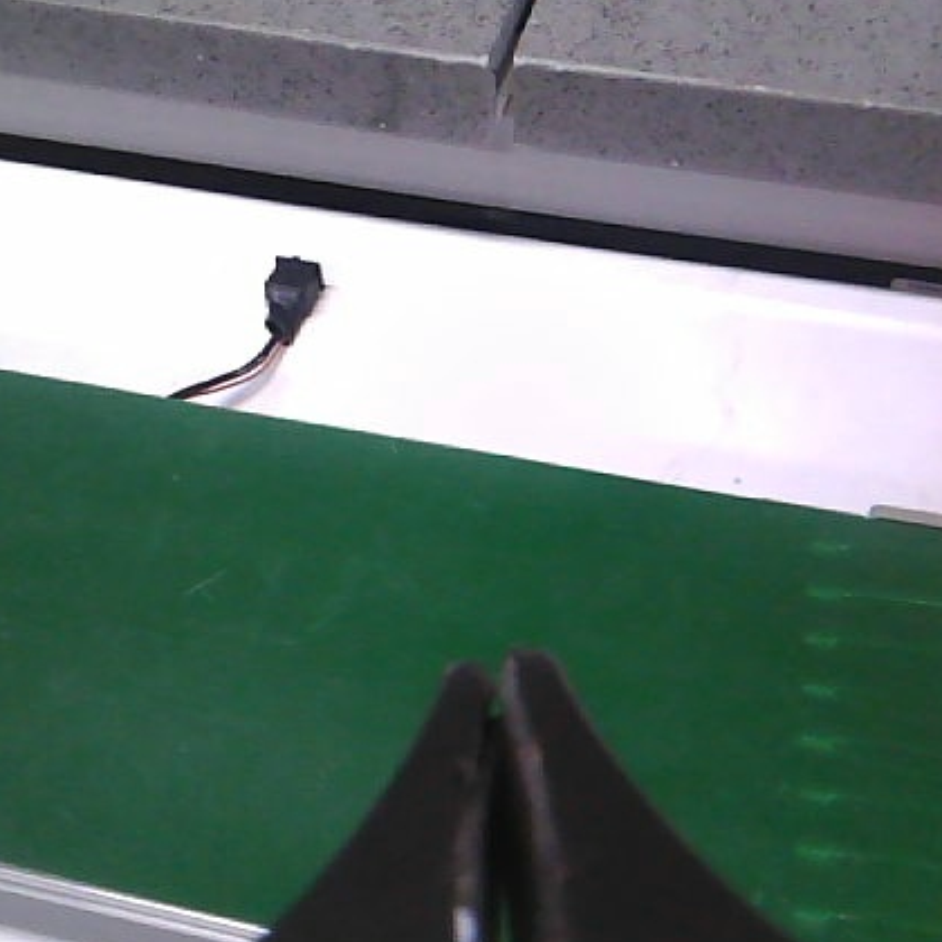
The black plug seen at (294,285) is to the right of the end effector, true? No.
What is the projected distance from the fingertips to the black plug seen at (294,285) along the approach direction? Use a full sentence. The forward distance from the fingertips along the gripper's axis to the black plug seen at (294,285) is 36.6 centimetres.
